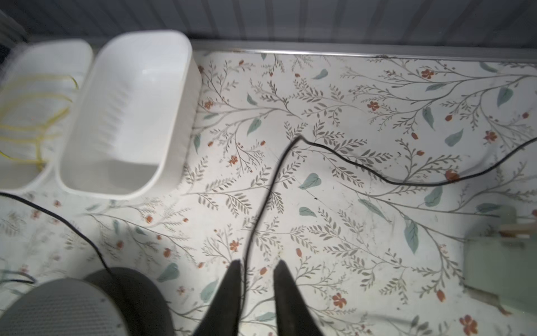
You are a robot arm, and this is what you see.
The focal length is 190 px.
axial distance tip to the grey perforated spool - 52mm
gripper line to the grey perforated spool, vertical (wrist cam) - 127mm down
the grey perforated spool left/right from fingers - 199mm left
